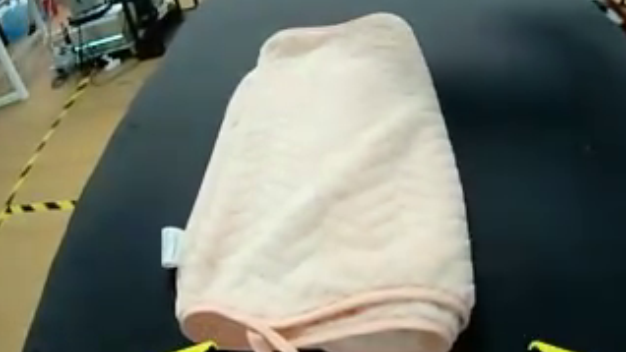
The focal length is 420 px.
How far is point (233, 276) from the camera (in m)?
0.238
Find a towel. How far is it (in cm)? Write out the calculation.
Pixel: (327, 195)
Edge pixels: (192, 213), (459, 180)
Size in pixels = √((459 - 192)² + (213 - 180)²) = 269 px
Actual size ≈ 19.0 cm
Depth = focal length · actual size / size in pixels = 420 · 19.0 / 269 = 29.7 cm
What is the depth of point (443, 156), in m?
0.298
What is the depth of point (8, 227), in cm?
123.8
